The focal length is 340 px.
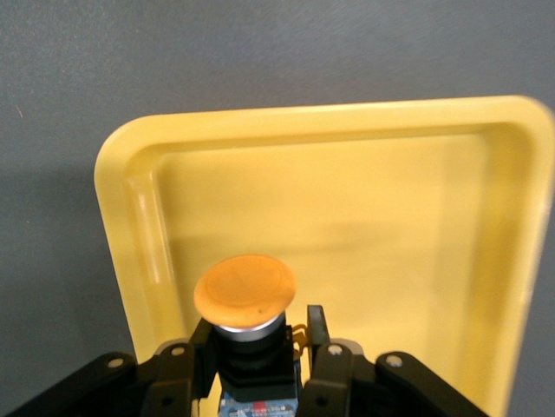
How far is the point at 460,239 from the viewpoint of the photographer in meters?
0.242

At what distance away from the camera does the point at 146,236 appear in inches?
7.74

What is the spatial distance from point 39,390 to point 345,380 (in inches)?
10.62

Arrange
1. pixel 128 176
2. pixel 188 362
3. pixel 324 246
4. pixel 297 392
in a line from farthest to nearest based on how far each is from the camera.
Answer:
pixel 324 246 → pixel 128 176 → pixel 297 392 → pixel 188 362

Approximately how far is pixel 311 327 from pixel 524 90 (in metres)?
0.206

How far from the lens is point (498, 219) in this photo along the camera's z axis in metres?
0.230

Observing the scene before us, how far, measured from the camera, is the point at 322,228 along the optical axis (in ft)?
0.750

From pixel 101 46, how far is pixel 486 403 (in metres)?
0.373

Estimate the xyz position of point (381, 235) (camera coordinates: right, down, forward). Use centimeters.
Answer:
(7.1, 1.8, 23.5)

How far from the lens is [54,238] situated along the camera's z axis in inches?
8.61

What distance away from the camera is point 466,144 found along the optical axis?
0.718 feet

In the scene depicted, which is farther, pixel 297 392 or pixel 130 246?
pixel 130 246

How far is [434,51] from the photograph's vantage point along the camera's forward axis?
7.95 inches

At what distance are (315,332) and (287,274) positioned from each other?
2.6 centimetres

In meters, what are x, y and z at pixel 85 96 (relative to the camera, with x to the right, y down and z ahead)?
(-0.113, -0.066, 0.194)

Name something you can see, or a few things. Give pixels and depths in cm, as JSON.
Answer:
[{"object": "tray", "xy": [347, 216], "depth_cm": 22.8}, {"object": "cap", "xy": [244, 290], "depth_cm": 12.6}]

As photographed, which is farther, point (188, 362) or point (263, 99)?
point (263, 99)

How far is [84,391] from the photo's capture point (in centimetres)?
9.7
